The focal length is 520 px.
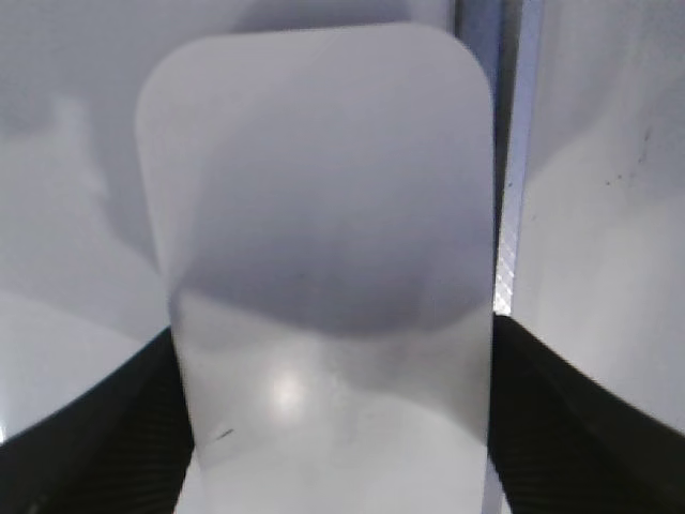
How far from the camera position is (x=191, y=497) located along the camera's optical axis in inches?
6.11

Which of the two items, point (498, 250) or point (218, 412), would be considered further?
point (498, 250)

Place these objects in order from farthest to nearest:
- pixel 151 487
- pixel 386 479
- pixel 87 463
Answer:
pixel 386 479
pixel 151 487
pixel 87 463

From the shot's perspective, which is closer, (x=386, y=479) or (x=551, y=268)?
(x=386, y=479)

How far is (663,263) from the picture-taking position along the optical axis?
0.152 metres

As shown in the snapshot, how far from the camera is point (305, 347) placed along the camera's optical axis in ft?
0.326

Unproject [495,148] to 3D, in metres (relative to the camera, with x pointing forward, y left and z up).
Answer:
(0.126, -0.036, 0.021)

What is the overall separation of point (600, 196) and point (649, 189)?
0.013 m

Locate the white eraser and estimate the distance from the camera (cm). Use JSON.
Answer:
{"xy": [321, 215], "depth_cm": 9.2}

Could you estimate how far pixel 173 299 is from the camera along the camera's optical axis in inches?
3.74

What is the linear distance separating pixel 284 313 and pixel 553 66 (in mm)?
89

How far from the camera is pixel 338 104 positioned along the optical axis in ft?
0.285

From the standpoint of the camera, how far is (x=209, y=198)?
90 millimetres

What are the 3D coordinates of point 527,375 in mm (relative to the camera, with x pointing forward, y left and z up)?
(94, -32, -25)

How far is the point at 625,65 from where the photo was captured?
0.427ft

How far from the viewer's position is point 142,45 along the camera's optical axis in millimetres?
114

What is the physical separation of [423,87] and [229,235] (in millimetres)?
42
